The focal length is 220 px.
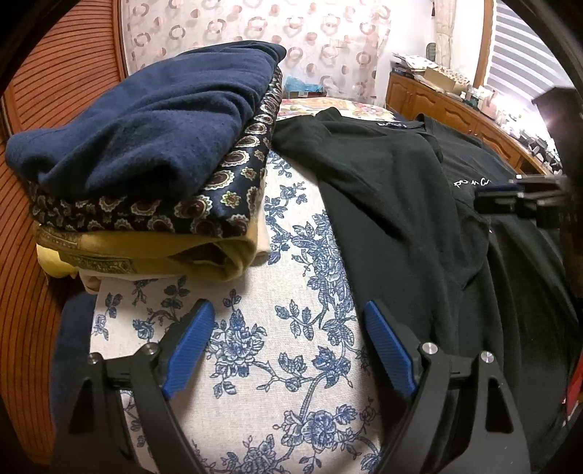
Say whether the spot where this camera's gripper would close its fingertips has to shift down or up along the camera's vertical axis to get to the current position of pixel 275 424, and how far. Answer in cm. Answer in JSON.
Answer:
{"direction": "down", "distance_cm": 5.2}

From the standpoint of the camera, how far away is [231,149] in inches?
4.41

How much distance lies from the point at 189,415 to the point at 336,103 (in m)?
1.450

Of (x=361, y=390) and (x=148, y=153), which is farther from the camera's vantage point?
(x=361, y=390)

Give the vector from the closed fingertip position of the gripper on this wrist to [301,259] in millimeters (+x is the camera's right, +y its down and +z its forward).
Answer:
(8, -24, 12)

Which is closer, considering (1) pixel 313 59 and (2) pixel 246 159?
(2) pixel 246 159

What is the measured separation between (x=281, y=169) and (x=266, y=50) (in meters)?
0.156

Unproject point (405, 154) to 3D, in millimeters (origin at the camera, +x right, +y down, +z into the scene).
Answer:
(135, -102, 220)

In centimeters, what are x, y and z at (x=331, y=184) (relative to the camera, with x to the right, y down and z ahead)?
(3.6, -4.8, 18.1)

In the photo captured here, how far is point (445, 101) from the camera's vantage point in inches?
42.88

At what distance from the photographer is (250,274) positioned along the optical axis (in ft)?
0.441

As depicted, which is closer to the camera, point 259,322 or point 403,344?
point 403,344

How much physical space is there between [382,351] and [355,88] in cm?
224.3

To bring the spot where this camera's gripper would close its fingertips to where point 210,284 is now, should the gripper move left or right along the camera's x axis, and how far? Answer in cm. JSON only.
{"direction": "left", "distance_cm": 4.7}

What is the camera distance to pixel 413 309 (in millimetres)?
113

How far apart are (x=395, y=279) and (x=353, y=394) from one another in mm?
73

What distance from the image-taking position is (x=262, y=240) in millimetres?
136

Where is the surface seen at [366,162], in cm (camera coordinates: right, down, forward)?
(7.7, -7.9, 20.2)

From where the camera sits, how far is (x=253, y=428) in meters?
0.079

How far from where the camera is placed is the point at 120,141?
70mm

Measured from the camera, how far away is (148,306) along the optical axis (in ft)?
0.380

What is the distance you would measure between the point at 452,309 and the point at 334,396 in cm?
9.3

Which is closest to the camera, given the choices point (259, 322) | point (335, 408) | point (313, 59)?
point (335, 408)

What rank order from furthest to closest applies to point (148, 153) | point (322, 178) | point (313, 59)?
point (313, 59) → point (322, 178) → point (148, 153)

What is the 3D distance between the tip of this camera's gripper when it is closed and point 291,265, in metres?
0.022

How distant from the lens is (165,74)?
0.445 ft

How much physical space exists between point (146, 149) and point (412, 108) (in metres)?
2.145
